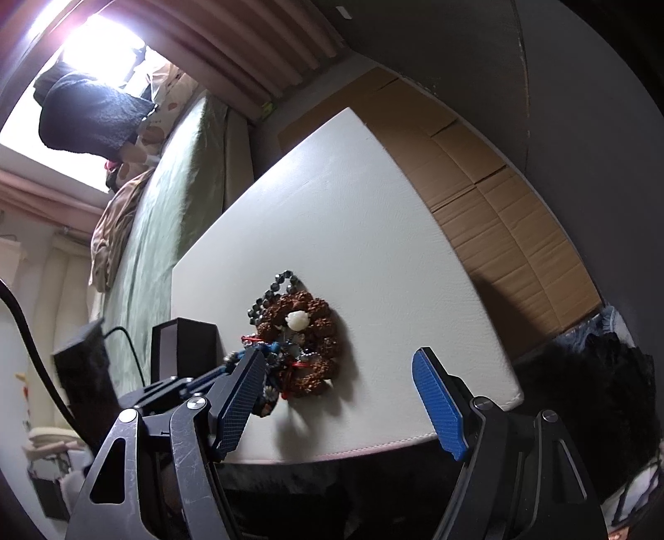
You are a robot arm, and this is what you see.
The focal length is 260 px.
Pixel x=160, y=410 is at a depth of 17.1 centimetres.
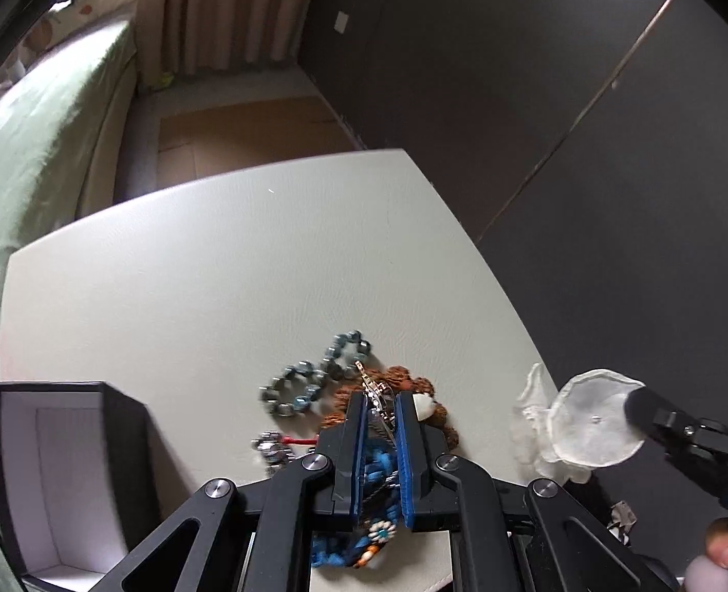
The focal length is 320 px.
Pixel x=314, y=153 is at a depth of 95.7 centimetres.
